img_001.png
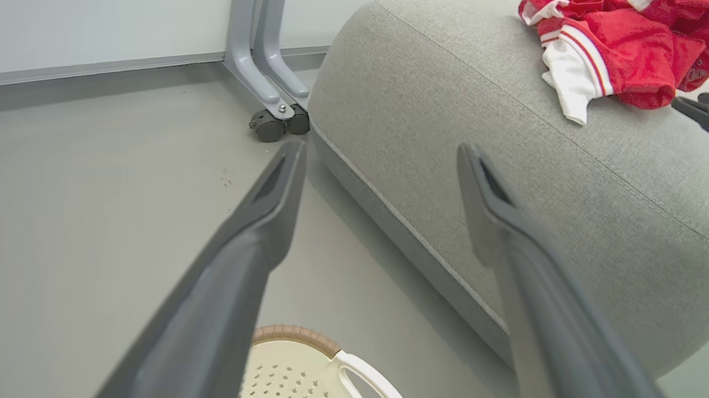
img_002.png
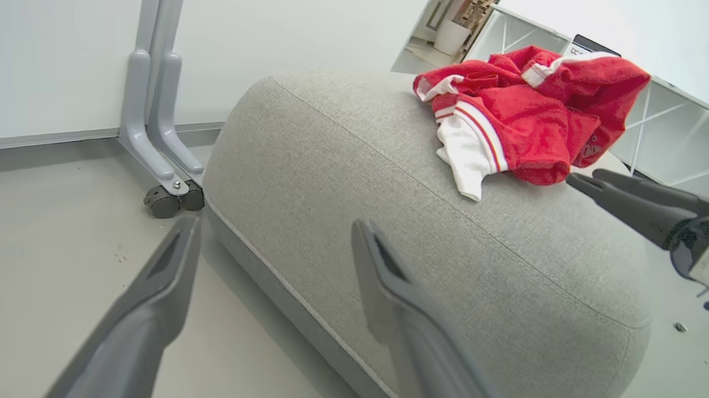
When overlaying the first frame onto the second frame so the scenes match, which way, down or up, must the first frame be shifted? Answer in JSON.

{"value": "down"}

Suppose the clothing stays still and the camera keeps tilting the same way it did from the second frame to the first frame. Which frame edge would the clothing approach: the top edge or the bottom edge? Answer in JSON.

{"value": "the top edge"}

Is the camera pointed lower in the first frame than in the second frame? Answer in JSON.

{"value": "yes"}

